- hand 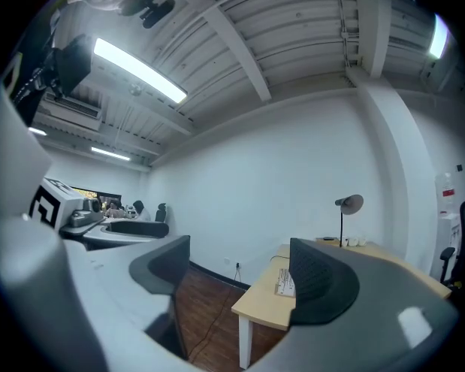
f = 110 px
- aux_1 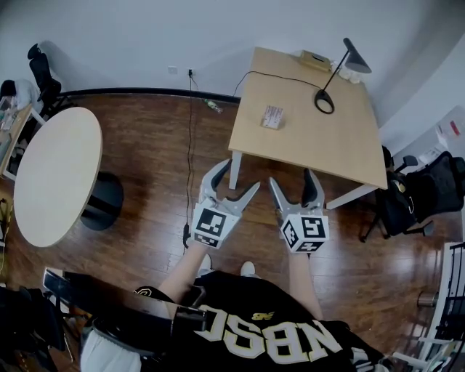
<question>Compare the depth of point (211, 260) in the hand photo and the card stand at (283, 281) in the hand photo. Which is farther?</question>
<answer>Point (211, 260) in the hand photo.</answer>
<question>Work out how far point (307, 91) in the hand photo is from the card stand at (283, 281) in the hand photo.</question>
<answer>~201 centimeters.</answer>
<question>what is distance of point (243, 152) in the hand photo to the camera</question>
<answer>~165 centimeters.</answer>
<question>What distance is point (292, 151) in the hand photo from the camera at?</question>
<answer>~123 centimeters.</answer>
